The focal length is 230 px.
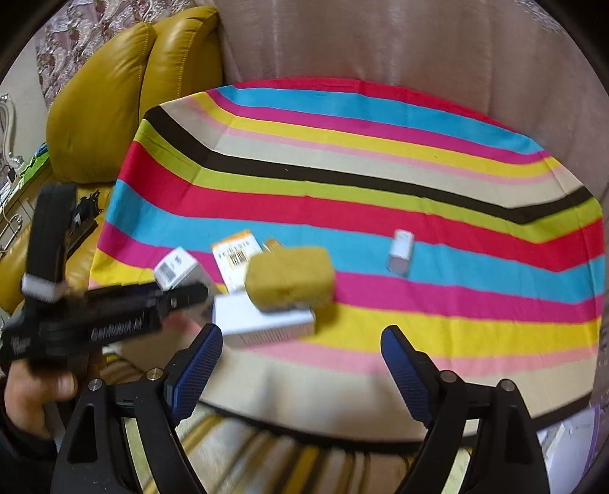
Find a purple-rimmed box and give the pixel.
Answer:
[571, 437]

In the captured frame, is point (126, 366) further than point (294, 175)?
No

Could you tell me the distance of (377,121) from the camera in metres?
0.423

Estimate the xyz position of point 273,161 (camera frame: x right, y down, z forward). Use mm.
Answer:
(-49, -184, 399)

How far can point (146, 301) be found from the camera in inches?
4.63

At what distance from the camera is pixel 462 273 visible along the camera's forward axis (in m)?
0.242

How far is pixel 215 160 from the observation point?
0.384 metres

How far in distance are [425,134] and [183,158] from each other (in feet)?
1.612

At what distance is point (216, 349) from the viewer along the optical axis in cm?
10.1

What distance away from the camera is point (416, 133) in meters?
0.408

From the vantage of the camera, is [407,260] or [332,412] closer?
[332,412]

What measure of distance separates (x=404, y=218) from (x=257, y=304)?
24.4 centimetres

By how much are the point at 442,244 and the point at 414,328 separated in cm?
13.7

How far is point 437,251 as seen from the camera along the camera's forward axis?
10.45 inches

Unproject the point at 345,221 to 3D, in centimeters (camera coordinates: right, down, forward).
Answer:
(6.0, -5.4, 30.5)

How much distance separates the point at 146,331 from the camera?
113 millimetres

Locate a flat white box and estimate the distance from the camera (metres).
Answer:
(263, 323), 0.179 metres

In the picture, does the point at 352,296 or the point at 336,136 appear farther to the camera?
the point at 336,136

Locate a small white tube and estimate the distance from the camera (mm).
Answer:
(400, 251), 233 mm

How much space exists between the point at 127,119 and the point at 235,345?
1.562 feet
